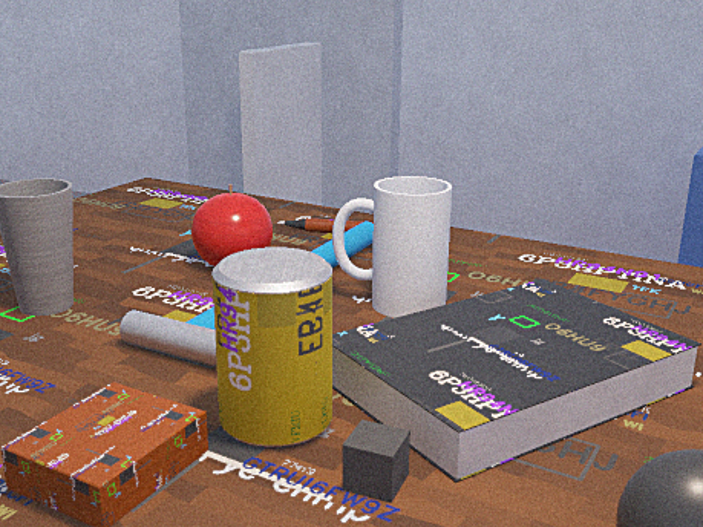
estimated depth of the cup located at (37, 242): 26 inches
measured depth of the can located at (273, 345): 19 inches
closer to viewer the cube located at (376, 460) vs the book located at (507, 373): The cube
est. distance the can located at (273, 345) to the cube located at (376, 460): 4 inches
foreground pick, point (314, 224) vs point (83, 385): Point (83, 385)
